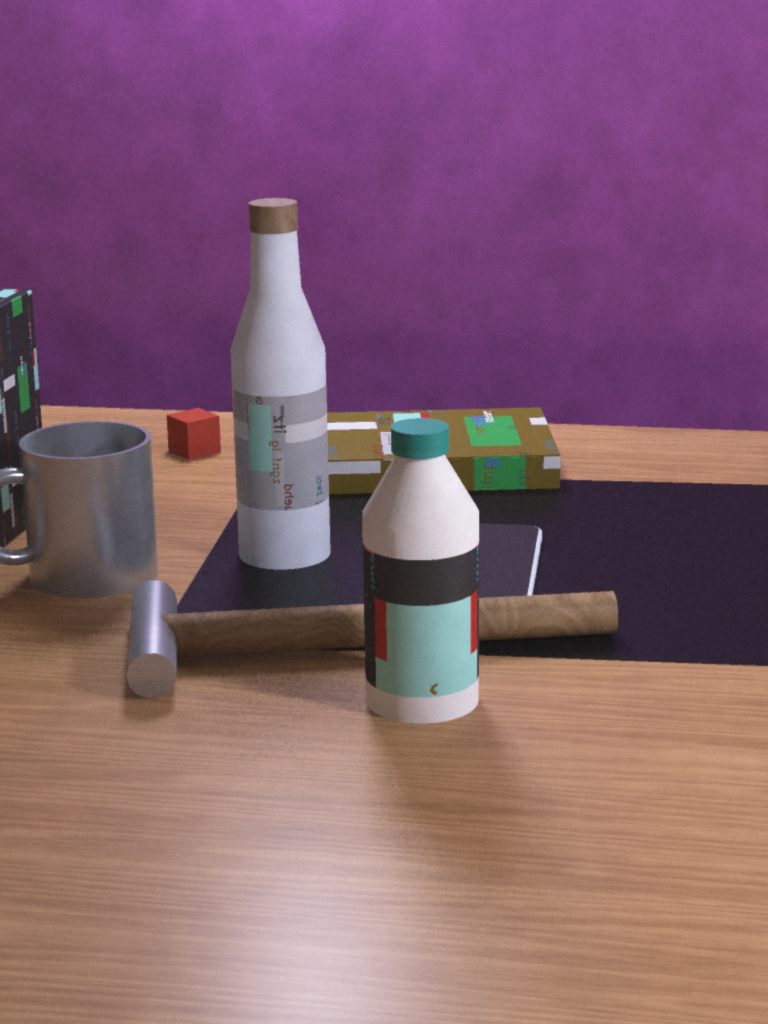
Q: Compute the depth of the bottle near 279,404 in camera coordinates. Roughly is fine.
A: 1171 millimeters
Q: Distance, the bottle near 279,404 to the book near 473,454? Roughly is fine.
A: 223 millimeters
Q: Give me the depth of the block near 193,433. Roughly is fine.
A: 1432 millimeters
